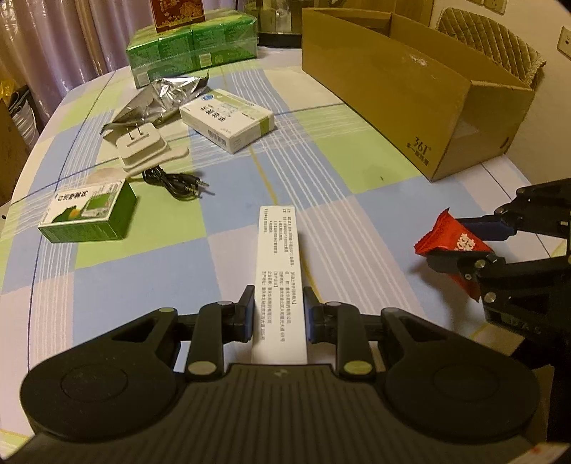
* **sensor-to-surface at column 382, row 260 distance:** 21.7 centimetres
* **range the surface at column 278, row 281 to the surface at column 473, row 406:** 11.4 centimetres
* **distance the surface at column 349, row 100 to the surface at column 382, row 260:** 25.7 centimetres
